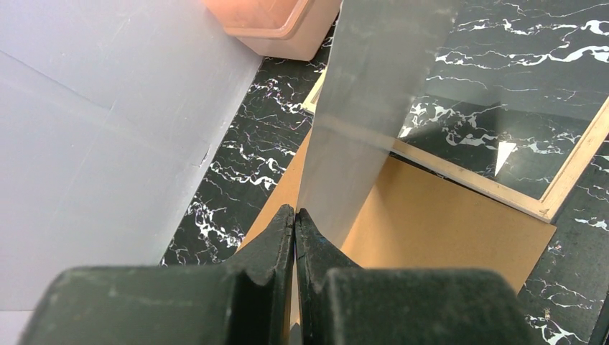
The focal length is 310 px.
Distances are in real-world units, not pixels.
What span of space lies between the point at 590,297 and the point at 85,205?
78.8cm

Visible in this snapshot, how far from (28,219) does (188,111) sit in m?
0.361

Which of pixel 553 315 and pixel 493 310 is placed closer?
pixel 493 310

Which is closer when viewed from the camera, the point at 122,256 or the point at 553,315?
the point at 553,315

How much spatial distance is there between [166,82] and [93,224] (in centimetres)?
33.1

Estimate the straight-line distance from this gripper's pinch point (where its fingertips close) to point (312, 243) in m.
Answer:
0.053

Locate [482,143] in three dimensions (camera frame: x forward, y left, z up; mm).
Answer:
(432, -258, 45)

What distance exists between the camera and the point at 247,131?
71.5 centimetres

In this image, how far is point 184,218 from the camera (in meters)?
0.738

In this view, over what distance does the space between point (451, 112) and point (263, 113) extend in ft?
1.297

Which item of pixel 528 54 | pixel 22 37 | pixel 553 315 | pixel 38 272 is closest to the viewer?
pixel 553 315

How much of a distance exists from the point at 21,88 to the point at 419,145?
0.646 meters

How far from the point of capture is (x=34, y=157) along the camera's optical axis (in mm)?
534

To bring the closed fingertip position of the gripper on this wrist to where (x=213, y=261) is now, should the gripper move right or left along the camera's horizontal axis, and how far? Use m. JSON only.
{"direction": "left", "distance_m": 0.173}

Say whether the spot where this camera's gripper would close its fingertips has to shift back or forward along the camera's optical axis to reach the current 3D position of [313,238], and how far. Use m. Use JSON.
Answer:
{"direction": "back", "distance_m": 0.047}

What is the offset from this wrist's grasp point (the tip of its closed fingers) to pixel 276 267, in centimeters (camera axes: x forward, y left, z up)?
(-7.0, 0.3, -0.6)

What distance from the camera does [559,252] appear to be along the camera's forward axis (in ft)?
1.146

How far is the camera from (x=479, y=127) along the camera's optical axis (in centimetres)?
44.1

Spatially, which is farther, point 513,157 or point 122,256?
point 122,256

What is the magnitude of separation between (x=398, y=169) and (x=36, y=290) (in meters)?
0.706

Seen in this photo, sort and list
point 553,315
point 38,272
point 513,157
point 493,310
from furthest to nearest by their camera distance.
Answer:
1. point 38,272
2. point 513,157
3. point 553,315
4. point 493,310

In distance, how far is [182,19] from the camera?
640 mm

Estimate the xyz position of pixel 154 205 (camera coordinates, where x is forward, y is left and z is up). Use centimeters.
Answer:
(71.0, 33.1, -7.0)

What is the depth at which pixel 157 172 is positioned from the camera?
27.38 inches

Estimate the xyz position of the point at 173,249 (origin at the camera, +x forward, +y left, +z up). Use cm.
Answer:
(72.0, 29.2, -17.2)

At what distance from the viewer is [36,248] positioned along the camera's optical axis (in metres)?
0.570

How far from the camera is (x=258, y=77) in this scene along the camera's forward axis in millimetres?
764
